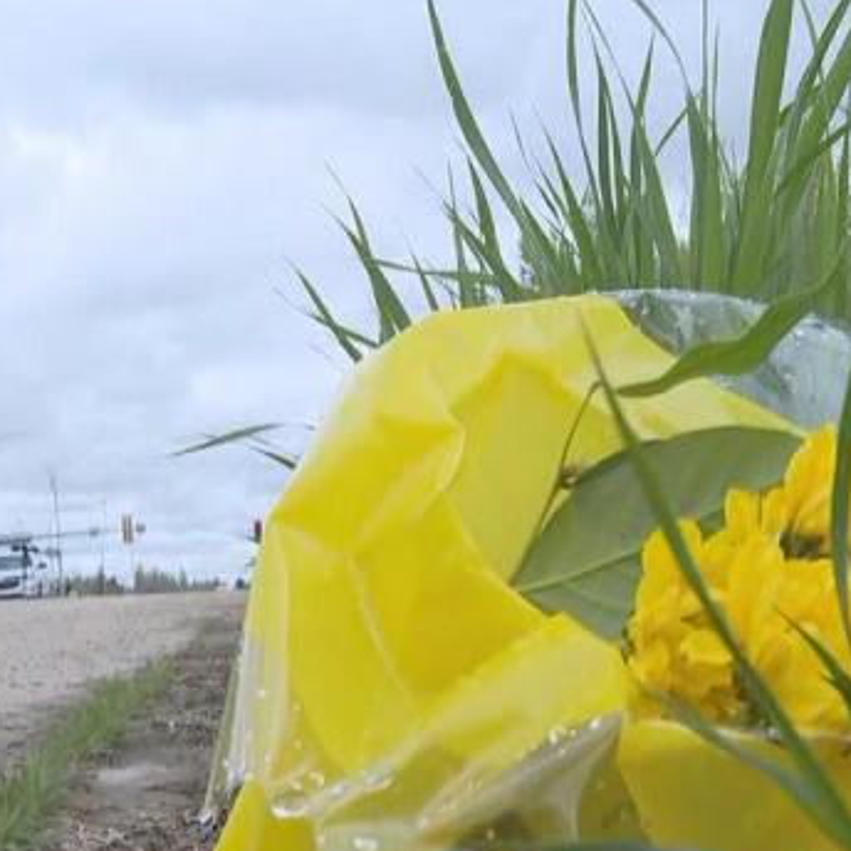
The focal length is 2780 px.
<question>what is distance between the yellow plastic wrapping seen at (414, 810) and the green leaf seen at (624, 518)</question>
<answer>That's roughly 14.8 cm.</answer>
<question>Along the viewing direction, how far away is the yellow plastic wrapping seen at (414, 810)?</question>
<answer>The depth is 91.3 cm.</answer>
